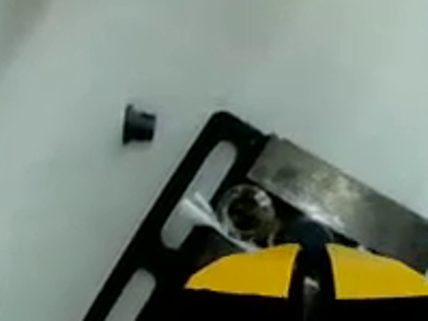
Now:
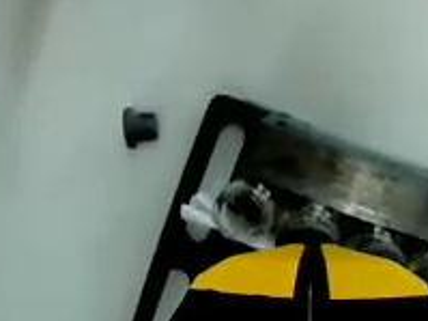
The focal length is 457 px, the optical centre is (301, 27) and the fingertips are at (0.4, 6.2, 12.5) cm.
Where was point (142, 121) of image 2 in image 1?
[142, 120]
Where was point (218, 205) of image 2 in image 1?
[212, 207]
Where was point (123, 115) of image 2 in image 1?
[125, 110]
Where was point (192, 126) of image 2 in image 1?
[189, 134]
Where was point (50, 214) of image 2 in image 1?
[17, 194]
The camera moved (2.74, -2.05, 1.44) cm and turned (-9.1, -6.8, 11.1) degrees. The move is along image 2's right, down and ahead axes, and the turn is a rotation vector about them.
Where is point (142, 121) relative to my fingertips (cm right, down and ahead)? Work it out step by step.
Same point in image 1: (142, 120)
Lens distortion: large, but it has little effect on this depth
Corrected for the turn = (142, 120) rotated by (9.1, 6.8, -11.1) degrees = (216, 67)
Disparity in x = 216 - 142 = 74 px
Pixels from centre = 216 - 301 = -85 px
Depth = (focal length * move right - pixels from centre * move ahead) / disparity = (457 * 2.74 - (-85) * 1.44) / 74 = (1252.18 - (-122.4)) / 74 = 1374.58 / 74 = 18.6 cm
Right of the camera ≈ -6.8 cm
Down from the camera ≈ 4.0 cm
From the fingertips = (right, down, depth) - fingertips = (-6.8, 4.0, 18.6) - (0.4, 6.2, 12.5) = (-7.2, -2.2, 6.1) cm
Would the fingertips close on that exact spot? no
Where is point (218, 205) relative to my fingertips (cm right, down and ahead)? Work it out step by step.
Same point in image 1: (212, 207)
Lens distortion: large, but it has little effect on this depth
Corrected for the turn = (212, 207) rotated by (9.1, 6.8, -11.1) degrees = (297, 134)
Disparity in x = 297 - 218 = 79 px
Pixels from centre = 297 - 301 = -4 px
Depth = (focal length * move right - pixels from centre * move ahead) / disparity = (457 * 2.74 - (-4) * 1.44) / 79 = (1252.18 - (-5.76)) / 79 = 1257.94 / 79 = 15.9 cm
Right of the camera ≈ -3.1 cm
Down from the camera ≈ 6.6 cm
From the fingertips = (right, down, depth) - fingertips = (-3.1, 6.6, 15.9) - (0.4, 6.2, 12.5) = (-3.5, 0.4, 3.4) cm
Would the fingertips close on that exact spot? no
